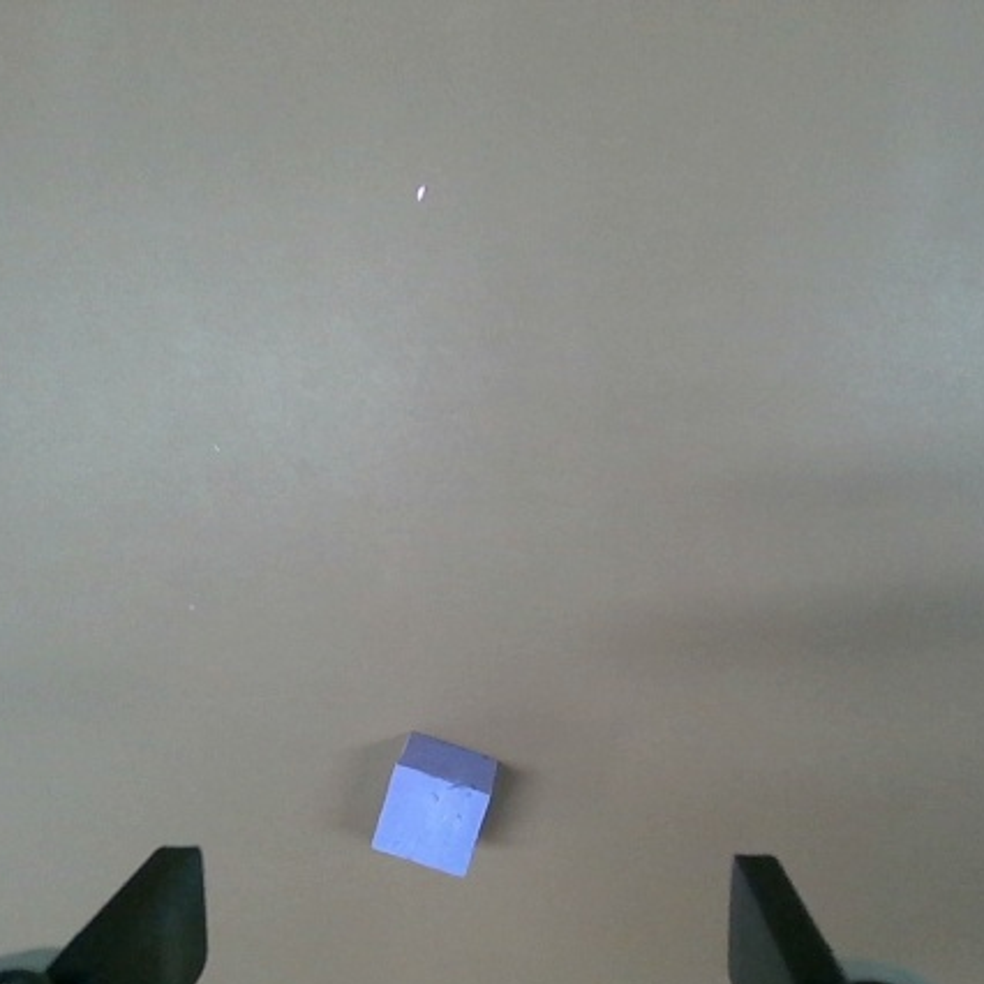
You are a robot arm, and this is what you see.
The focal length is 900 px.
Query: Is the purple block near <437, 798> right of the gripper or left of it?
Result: Left.
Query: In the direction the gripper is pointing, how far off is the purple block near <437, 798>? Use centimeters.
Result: 37.9 cm.
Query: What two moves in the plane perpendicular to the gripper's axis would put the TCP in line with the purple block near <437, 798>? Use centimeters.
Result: 4.4 cm left, then 11.6 cm down.
